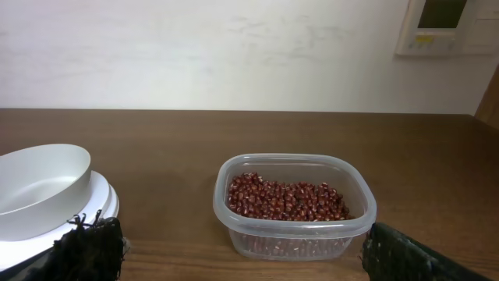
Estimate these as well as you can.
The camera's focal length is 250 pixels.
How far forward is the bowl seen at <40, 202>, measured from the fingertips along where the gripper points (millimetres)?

109 mm

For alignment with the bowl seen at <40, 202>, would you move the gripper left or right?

Left

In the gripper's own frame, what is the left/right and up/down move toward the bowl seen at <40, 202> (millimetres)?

Left by 186 mm, down by 74 mm

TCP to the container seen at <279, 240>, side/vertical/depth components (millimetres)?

Right by 30 mm, down by 116 mm, forward by 107 mm

